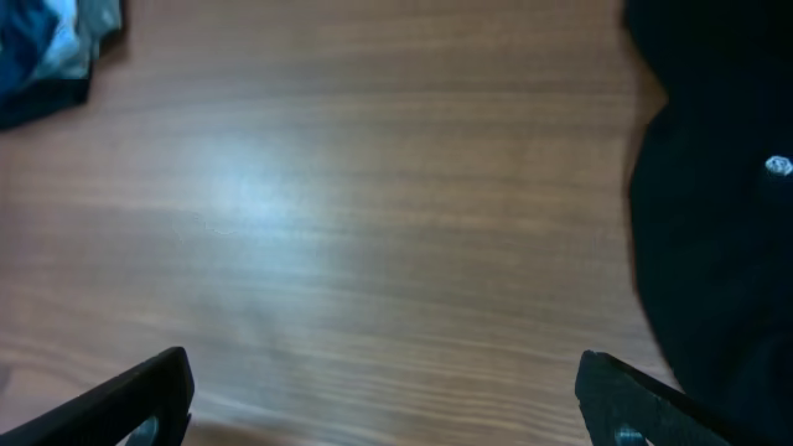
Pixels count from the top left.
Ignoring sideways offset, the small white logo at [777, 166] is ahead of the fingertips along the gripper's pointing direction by 0.278 m.
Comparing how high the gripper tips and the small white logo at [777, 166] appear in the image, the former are lower.
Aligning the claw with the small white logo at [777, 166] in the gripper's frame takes 0.344 m right and 0.032 m down.
